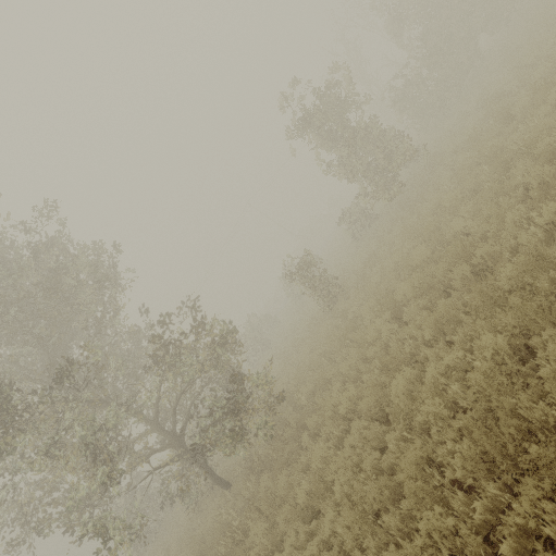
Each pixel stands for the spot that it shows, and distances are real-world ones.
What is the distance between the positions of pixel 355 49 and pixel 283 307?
83.5 ft

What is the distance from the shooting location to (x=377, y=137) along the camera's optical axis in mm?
14647

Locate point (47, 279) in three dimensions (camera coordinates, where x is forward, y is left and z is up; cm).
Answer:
(1063, 711, -2)

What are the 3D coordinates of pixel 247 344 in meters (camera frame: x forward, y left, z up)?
(26.21, 2.28, -4.93)

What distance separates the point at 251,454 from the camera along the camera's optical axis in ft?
40.5

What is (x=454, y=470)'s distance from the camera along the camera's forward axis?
4.64 metres

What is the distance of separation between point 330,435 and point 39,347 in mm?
9824

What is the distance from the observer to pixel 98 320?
465 inches

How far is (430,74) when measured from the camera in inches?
749

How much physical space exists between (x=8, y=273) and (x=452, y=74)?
22217 mm

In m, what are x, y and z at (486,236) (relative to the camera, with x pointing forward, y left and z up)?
(7.88, -4.69, 0.94)

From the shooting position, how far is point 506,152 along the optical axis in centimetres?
837

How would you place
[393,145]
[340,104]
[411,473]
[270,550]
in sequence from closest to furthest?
[411,473] → [270,550] → [393,145] → [340,104]

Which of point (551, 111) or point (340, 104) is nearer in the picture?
point (551, 111)

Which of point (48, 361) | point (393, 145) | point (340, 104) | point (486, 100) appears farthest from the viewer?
point (340, 104)

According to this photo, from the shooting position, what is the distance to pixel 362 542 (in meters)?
5.49

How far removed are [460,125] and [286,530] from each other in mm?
16749

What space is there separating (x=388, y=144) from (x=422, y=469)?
13.4 m

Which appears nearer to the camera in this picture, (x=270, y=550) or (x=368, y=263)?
(x=270, y=550)

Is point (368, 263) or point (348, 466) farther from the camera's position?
point (368, 263)

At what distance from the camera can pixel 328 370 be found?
37.3 ft

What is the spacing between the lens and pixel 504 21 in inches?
753

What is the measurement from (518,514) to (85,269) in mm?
11790
